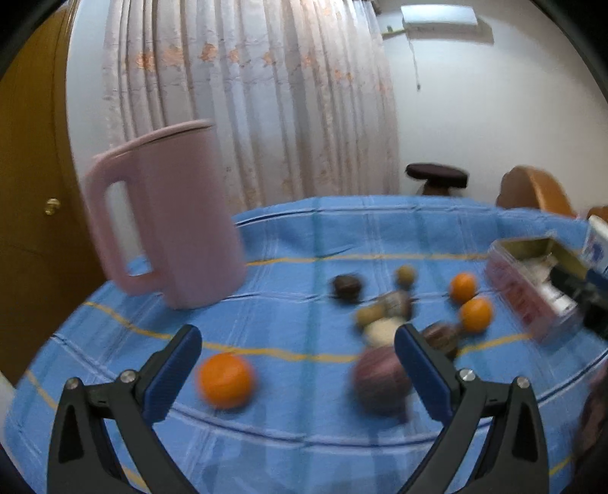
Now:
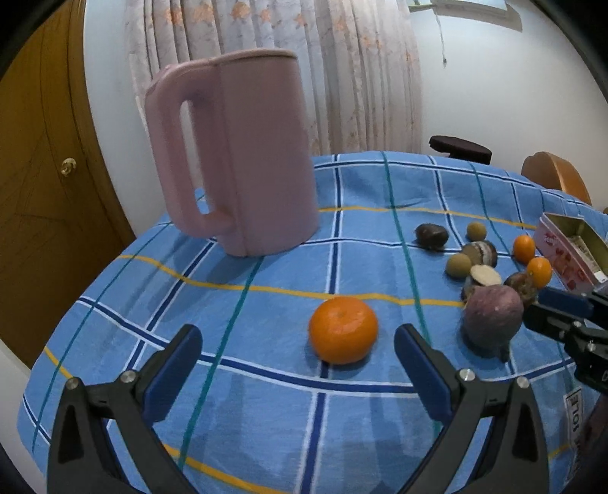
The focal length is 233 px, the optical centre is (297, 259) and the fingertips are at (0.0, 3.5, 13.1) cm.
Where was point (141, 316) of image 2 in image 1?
[97, 354]
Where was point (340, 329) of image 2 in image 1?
[215, 380]
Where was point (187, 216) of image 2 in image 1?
[122, 280]
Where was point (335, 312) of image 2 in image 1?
[215, 366]
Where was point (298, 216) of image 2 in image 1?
[222, 272]
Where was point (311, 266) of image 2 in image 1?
[223, 321]
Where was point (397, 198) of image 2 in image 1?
[324, 247]
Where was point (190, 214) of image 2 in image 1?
[124, 278]
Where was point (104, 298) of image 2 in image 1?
[71, 337]
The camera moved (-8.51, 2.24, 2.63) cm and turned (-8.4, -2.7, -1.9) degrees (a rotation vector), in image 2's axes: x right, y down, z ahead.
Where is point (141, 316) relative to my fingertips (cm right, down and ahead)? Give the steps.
Match in image 1: (97, 354)
Lens distortion: too large to triangulate
Estimated depth ~ 17.9 cm
Right of the camera ~ -14.7 cm
Down from the camera ~ 5.4 cm
From the fingertips = (right, down, depth) - fingertips = (-14.7, 5.4, 17.9) - (0.0, 3.5, 13.1) = (-14.7, 1.9, 4.8) cm
Would the fingertips close on that exact spot? no
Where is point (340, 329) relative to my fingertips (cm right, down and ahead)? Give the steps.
Match in image 1: (215, 380)
Lens distortion: too large to triangulate
Estimated depth ~ 13.6 cm
Right of the camera ~ 2.7 cm
Down from the camera ~ 4.2 cm
From the fingertips = (right, down, depth) - fingertips = (2.7, 4.2, 13.6) - (0.0, 3.5, 13.1) = (2.7, 0.7, 0.5) cm
Would the fingertips close on that exact spot? maybe
